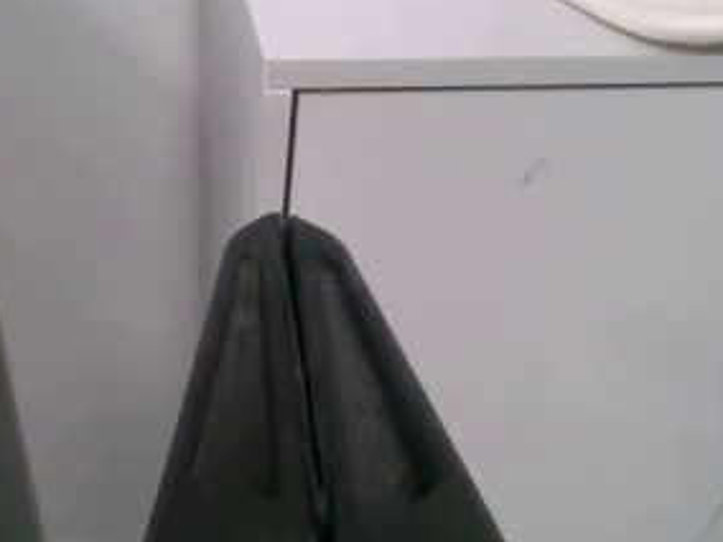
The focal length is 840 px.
The camera sees pixel column 535, row 293 at a depth of 35.7 cm.
The camera sees pixel column 558, row 44 at a depth of 31.2 cm.
The camera sees pixel column 719, row 525 at a depth of 49.5 cm.
The camera sees pixel column 406, row 217 at a depth of 32.1 cm.
The camera sees pixel column 87, row 141 at a depth of 58.6 cm.
